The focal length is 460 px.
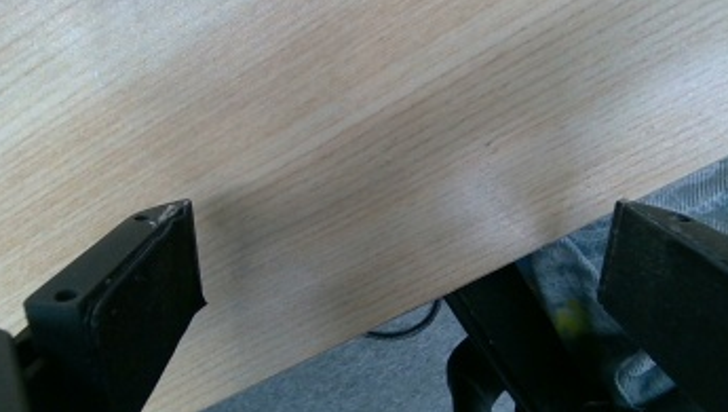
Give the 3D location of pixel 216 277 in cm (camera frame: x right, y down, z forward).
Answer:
(-3.8, 1.8, 11.6)

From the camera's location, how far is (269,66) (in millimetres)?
97

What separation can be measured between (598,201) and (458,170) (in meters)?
0.035

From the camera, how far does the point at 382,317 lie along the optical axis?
12.0 cm

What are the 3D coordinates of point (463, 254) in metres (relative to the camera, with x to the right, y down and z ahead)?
(0.024, 0.012, 0.114)

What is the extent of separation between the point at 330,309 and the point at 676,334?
75 millimetres

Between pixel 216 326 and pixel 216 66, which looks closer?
pixel 216 66

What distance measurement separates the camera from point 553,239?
114 mm

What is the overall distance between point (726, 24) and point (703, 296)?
62 mm

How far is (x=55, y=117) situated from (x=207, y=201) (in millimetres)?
38

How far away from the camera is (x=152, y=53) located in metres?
0.096

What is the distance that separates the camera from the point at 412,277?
0.381 ft

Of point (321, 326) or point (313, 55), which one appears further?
point (321, 326)

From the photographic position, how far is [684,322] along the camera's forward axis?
75mm

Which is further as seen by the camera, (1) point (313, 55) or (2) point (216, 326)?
(2) point (216, 326)

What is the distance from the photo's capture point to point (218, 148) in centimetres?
10.4

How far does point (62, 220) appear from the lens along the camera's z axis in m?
0.109

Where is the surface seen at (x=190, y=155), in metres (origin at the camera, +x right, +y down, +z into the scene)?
(-0.040, -0.012, 0.104)

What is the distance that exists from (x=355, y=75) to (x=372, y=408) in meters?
0.893

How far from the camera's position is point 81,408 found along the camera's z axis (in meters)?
0.062

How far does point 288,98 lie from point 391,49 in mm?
24
